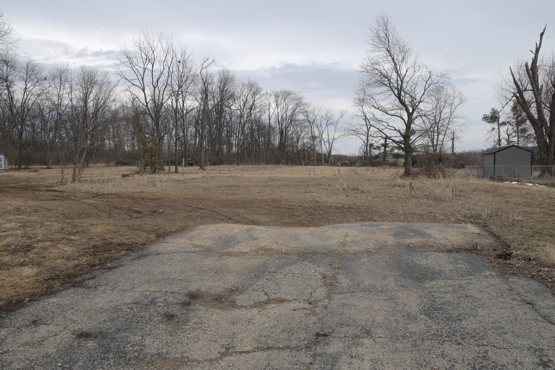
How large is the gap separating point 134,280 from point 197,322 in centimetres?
164

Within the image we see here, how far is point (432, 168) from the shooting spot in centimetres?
2306

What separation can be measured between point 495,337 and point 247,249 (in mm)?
4029

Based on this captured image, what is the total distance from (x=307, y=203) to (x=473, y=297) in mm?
8274

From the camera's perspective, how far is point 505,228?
25.0 feet

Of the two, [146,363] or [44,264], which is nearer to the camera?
[146,363]

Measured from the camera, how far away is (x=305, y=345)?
310cm

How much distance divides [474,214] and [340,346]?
7.71m

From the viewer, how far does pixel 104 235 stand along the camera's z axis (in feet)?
23.9

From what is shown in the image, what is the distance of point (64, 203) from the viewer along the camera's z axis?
11.5 meters

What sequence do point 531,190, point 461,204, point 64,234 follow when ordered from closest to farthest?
point 64,234
point 461,204
point 531,190

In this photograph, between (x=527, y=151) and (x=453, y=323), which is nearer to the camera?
(x=453, y=323)

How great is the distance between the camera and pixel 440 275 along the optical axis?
4.88 m

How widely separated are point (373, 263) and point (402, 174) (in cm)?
2345

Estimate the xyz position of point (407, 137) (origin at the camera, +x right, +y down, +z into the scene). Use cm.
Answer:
(920, -334, 2486)

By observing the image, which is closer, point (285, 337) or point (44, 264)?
point (285, 337)

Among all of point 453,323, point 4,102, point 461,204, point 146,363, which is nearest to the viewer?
point 146,363

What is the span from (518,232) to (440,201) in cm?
479

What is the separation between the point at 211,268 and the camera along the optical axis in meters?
5.24

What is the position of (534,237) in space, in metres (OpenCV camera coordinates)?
(4.84, 0.99, 6.64)

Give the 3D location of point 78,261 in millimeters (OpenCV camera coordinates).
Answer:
(-3122, 1197, 5535)

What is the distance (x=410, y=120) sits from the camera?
24.9 m

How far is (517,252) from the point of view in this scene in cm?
562
